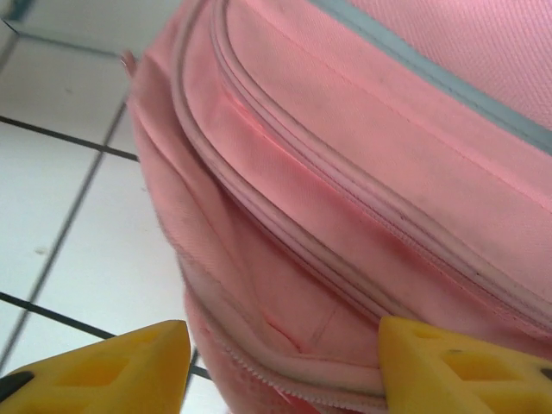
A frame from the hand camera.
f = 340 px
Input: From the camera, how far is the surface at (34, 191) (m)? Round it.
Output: 0.21 metres.
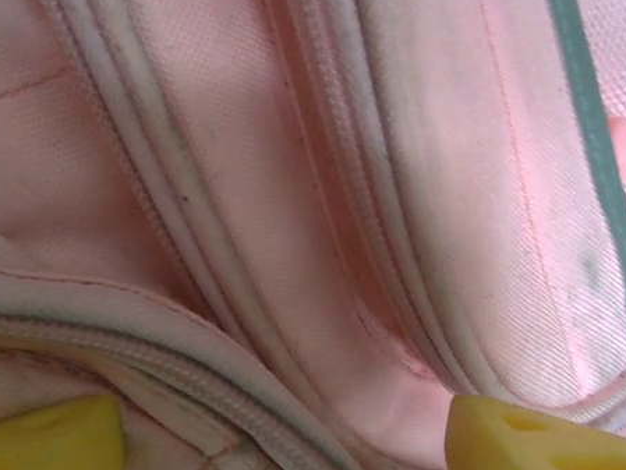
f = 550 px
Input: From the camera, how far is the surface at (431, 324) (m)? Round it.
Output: 0.10 metres.
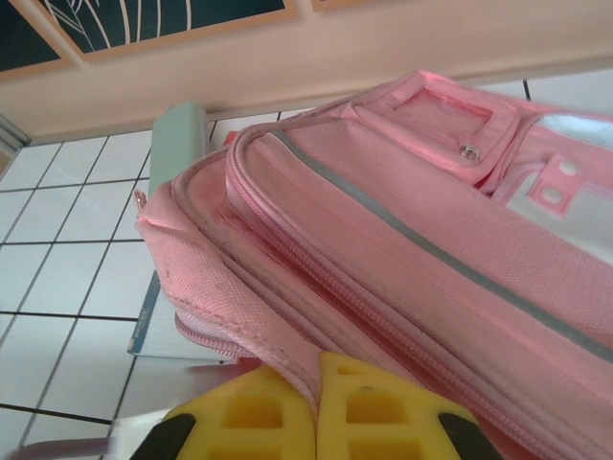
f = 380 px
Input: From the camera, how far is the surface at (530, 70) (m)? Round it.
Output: 0.43 metres.
